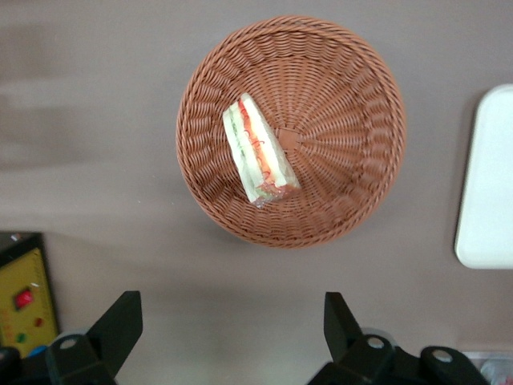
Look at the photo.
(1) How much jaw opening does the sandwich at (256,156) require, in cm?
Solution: 5.6 cm
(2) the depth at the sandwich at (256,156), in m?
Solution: 0.355 m
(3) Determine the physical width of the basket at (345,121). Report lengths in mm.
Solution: 291 mm
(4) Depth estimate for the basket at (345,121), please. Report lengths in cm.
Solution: 42.3 cm
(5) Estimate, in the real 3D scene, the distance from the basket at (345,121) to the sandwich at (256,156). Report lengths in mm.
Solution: 149 mm
